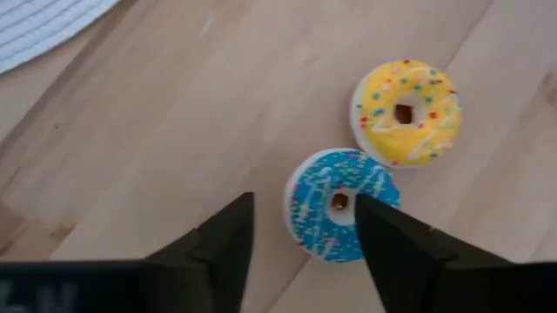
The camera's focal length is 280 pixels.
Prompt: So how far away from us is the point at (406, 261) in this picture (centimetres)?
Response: 7 centimetres.

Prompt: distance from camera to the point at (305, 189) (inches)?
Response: 4 inches.

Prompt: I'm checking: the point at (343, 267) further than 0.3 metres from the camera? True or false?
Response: False.

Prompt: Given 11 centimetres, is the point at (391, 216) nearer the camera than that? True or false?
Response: True.

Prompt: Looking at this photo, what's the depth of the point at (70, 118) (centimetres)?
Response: 12 centimetres.

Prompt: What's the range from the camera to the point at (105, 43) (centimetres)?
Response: 12 centimetres.

